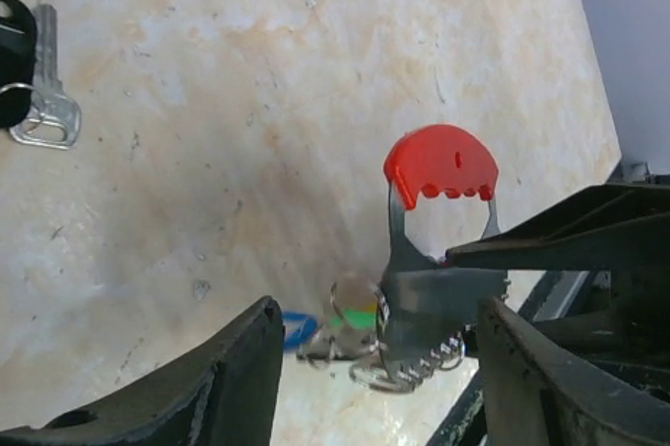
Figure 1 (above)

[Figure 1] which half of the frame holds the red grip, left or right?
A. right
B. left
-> A
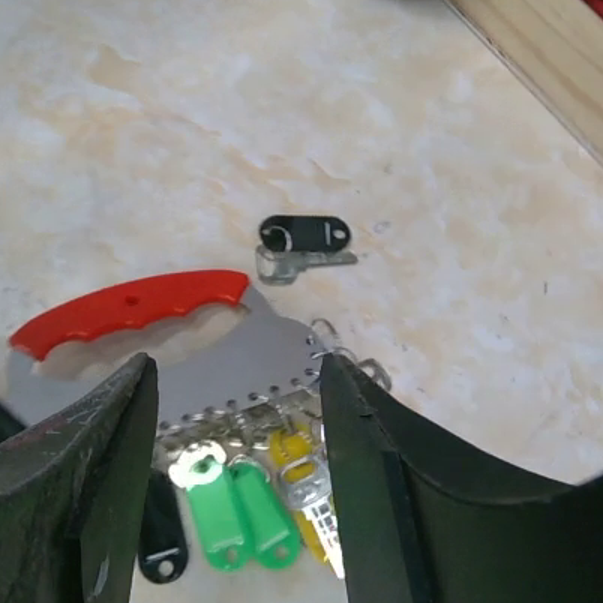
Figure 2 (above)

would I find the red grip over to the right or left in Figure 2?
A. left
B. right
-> A
